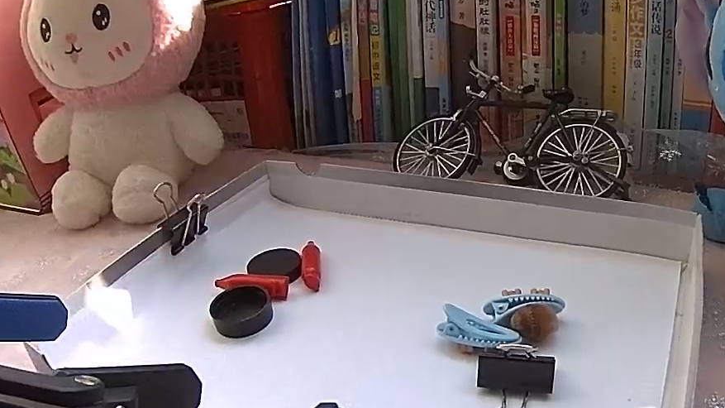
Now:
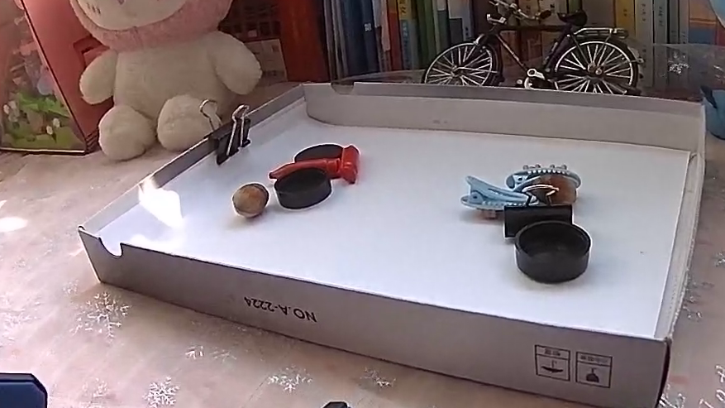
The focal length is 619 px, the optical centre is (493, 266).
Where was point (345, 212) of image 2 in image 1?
[308, 326]
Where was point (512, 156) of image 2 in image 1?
[489, 260]
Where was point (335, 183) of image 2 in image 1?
[296, 290]
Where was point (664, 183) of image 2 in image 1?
[653, 302]
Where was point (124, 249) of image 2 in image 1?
[66, 371]
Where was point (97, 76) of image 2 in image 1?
[52, 135]
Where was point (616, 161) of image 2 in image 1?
[602, 275]
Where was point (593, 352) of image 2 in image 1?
out of view
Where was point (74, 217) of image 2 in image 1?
hidden
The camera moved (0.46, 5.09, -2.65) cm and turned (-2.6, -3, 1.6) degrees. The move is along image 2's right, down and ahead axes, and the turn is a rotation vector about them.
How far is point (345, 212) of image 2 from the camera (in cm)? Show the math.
Same point in image 1: (308, 326)
Lens distortion: too large to triangulate
Depth ~ 33.7 cm
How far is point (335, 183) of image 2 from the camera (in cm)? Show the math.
Same point in image 1: (296, 290)
Lens distortion: too large to triangulate
Depth ~ 36.8 cm
